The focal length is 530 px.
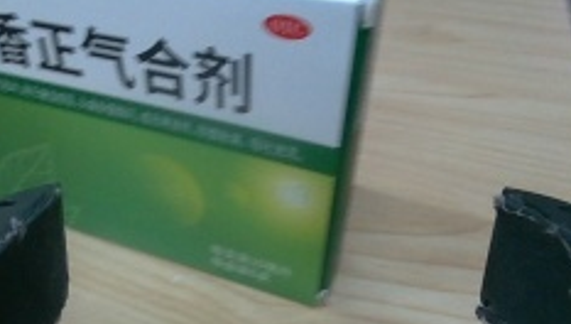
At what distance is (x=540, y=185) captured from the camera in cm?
21.9

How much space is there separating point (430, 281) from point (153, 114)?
10.1 cm

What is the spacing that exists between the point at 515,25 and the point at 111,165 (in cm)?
28.8

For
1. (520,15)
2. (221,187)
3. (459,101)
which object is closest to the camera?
(221,187)

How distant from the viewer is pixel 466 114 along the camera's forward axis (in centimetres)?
26.2

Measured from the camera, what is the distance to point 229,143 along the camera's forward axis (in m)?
0.14

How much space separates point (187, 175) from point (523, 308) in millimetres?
89

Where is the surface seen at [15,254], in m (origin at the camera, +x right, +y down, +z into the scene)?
(-0.039, 0.013, 0.073)

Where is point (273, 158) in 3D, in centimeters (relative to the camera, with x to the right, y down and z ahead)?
(-0.4, -0.1, 13.4)

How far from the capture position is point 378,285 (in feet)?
0.56

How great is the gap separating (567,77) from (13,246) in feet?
0.98

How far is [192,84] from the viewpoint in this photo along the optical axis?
0.13 metres

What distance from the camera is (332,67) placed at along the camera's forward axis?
0.12 m

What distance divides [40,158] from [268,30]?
9.3cm

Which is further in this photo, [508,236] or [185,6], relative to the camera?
[185,6]

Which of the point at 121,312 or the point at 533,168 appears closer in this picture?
the point at 121,312

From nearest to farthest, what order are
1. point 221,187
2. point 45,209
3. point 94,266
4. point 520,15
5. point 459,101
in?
point 45,209 < point 221,187 < point 94,266 < point 459,101 < point 520,15

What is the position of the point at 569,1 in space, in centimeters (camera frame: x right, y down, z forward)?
(19.1, -10.9, 39.3)

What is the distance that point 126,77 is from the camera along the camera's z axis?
135 millimetres

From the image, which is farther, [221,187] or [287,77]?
[221,187]

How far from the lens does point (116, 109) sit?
0.466 feet

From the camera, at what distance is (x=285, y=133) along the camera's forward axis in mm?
129
